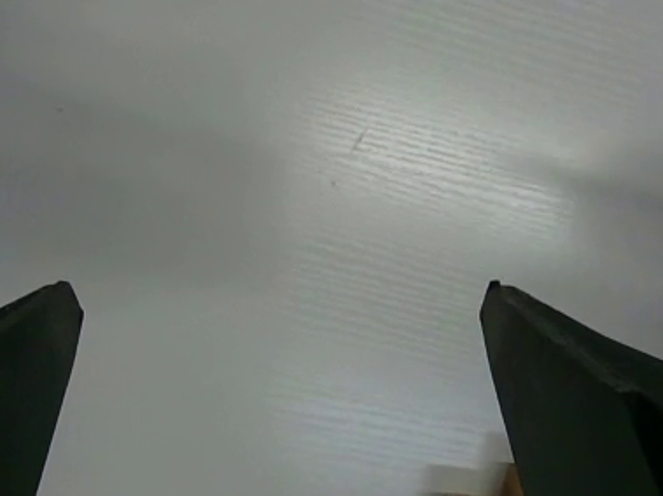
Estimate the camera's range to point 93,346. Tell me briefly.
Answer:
30 cm or so.
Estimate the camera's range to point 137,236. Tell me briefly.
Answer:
29 cm or so.
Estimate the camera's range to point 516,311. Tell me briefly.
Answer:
13 cm or so.
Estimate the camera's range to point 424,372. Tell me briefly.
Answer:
33 cm or so.
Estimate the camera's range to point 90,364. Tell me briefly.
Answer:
30 cm or so.
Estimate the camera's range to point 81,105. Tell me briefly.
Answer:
27 cm or so.
